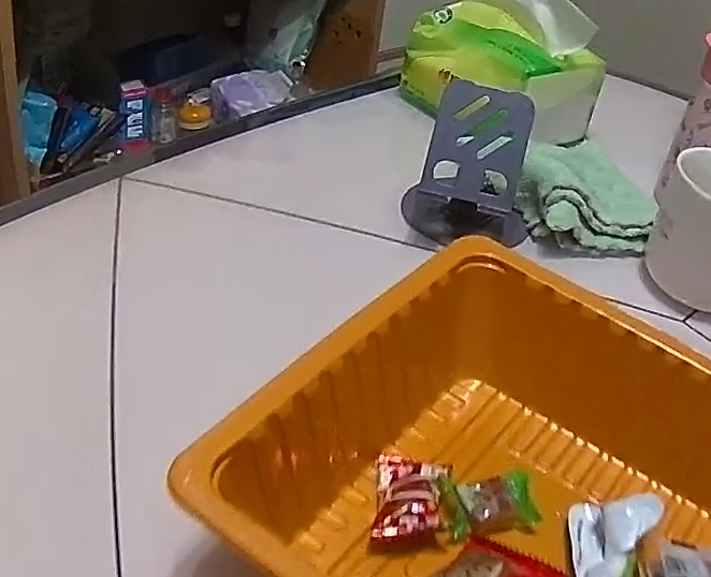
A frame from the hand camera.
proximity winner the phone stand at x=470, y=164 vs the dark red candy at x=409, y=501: The dark red candy.
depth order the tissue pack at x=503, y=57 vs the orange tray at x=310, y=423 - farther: The tissue pack.
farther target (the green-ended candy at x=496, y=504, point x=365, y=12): Point x=365, y=12.
